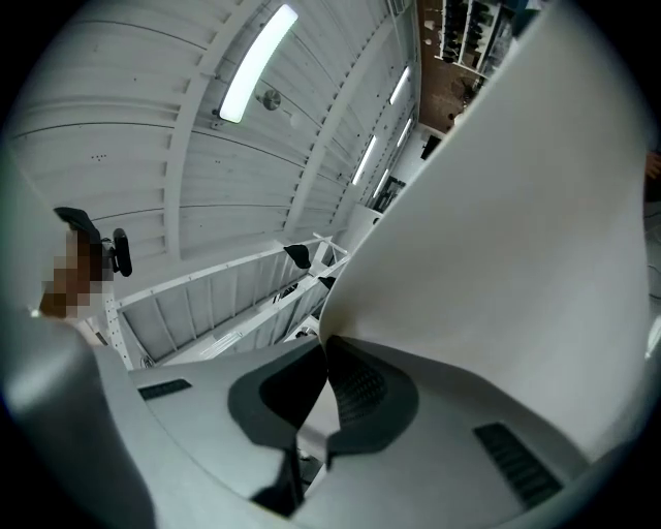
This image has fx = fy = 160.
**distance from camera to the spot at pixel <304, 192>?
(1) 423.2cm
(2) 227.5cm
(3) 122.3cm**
2

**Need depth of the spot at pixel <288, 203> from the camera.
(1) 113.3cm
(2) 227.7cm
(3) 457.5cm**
2

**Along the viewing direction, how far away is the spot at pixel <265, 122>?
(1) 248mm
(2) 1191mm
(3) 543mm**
2

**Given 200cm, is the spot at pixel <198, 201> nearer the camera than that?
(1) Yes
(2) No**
1

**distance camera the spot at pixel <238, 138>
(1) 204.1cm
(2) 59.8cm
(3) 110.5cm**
3

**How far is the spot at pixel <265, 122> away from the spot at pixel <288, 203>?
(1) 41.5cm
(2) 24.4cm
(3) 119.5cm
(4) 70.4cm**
3

